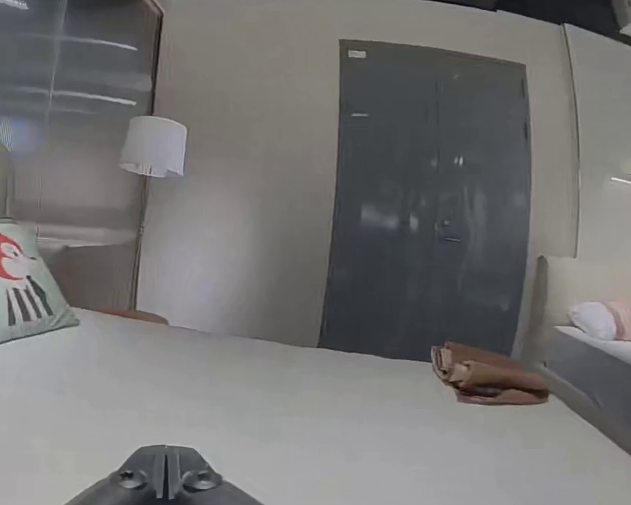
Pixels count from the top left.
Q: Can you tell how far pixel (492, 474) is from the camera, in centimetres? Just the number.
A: 59.9
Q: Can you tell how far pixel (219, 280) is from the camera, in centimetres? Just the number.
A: 290.1
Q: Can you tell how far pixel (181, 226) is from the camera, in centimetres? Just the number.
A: 289.6
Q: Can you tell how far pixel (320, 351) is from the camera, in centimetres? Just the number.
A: 127.7
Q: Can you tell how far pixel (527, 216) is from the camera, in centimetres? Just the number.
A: 290.6
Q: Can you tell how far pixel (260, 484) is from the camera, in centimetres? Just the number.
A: 49.7
